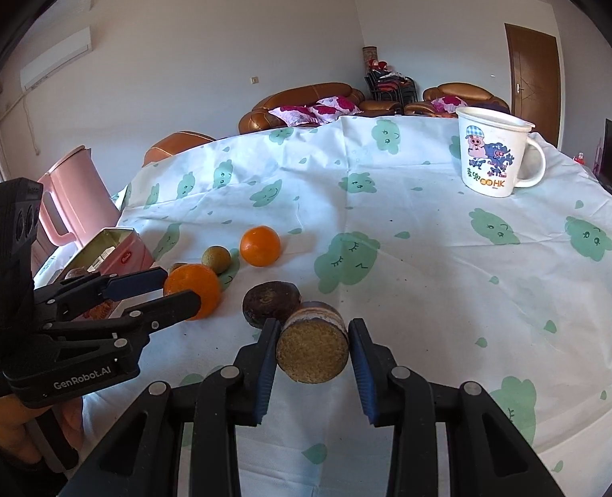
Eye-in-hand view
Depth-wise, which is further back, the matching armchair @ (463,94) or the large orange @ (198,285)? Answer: The matching armchair is the farther one.
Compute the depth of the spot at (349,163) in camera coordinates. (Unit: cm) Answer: About 35.0 cm from the camera.
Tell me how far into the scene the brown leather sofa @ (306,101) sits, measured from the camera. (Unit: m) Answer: Roughly 2.635 m from the viewpoint.
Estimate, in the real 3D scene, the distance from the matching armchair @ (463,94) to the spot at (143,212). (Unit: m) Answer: Roughly 3.887 m.
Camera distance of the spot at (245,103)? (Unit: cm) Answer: 248.1 cm from the camera.
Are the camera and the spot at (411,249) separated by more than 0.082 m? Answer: yes
